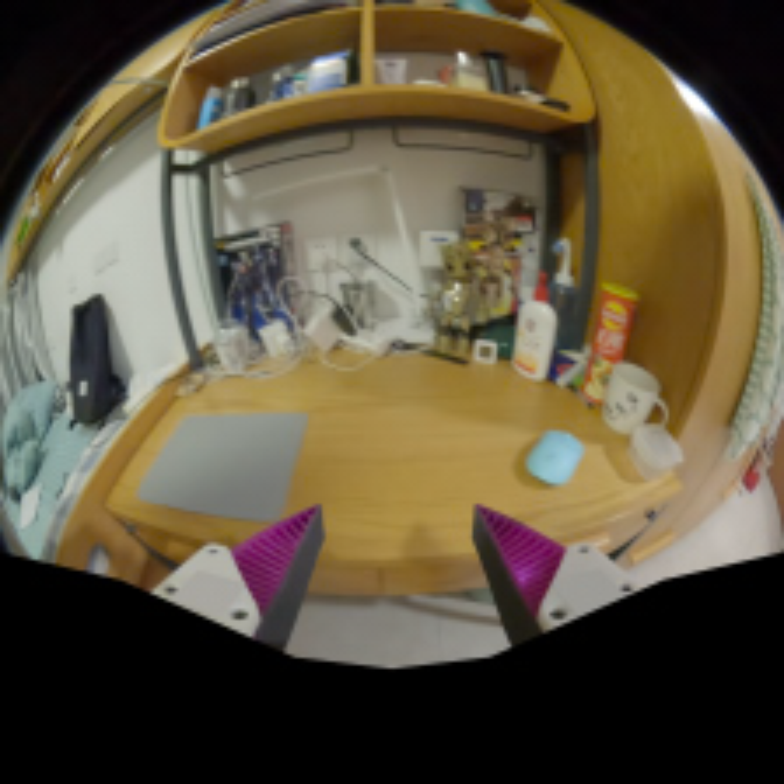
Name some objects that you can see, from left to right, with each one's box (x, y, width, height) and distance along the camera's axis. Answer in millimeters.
- gray mat: [136, 413, 172, 109], 390 mm
- clear plastic cup: [214, 318, 34, 56], 605 mm
- white power adapter: [259, 322, 35, 35], 664 mm
- white power adapter: [304, 304, 39, 50], 653 mm
- gold robot figurine: [438, 242, 34, 115], 602 mm
- white lotion bottle: [511, 273, 45, 109], 489 mm
- light blue object: [525, 430, 59, 56], 342 mm
- red chip can: [581, 284, 59, 118], 374 mm
- white mug: [602, 364, 66, 70], 355 mm

